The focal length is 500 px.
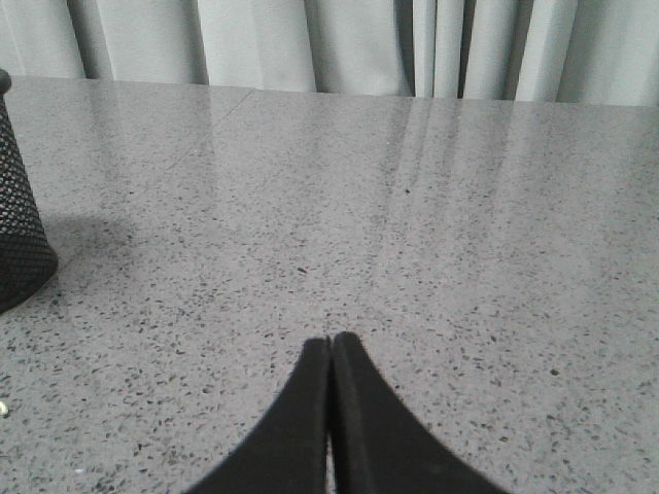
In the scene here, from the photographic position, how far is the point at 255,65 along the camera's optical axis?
59.3 centimetres

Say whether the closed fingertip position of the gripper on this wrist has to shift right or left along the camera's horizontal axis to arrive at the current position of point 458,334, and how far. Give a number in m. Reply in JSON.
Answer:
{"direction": "right", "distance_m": 0.055}

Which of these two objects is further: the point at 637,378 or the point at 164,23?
the point at 164,23

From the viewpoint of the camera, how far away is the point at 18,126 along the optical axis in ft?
1.533

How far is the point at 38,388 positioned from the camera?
0.644 feet

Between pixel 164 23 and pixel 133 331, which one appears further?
pixel 164 23

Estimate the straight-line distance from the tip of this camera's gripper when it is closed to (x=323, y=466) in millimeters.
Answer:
50

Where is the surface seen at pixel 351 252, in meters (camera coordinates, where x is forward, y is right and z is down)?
(0.285, 0.010, 0.009)

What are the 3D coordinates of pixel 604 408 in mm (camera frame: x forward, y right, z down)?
(192, 102, 65)

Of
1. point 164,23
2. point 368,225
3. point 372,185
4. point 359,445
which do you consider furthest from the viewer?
point 164,23

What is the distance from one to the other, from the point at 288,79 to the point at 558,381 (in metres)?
0.488

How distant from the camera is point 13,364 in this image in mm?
206

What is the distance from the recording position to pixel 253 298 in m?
0.246

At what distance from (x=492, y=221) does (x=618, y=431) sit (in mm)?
159

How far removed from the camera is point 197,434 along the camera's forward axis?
179 millimetres

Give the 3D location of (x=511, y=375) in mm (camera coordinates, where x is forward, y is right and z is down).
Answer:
(205, 72, 56)

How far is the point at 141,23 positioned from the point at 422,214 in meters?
0.450

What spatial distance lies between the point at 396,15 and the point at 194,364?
0.505 m

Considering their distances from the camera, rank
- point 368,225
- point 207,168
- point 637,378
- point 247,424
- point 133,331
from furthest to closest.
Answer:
1. point 207,168
2. point 368,225
3. point 133,331
4. point 637,378
5. point 247,424

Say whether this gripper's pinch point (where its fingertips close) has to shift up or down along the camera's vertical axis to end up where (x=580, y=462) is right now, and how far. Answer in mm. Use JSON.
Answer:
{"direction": "down", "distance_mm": 44}

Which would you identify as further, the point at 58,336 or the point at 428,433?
the point at 58,336

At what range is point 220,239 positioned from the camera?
296 millimetres

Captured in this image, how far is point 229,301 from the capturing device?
24.5 cm

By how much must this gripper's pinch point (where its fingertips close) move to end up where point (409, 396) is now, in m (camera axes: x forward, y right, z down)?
(0.078, 0.029, 0.030)

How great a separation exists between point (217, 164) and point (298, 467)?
0.354m

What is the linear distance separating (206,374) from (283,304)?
0.053m

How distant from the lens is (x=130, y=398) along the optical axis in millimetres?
192
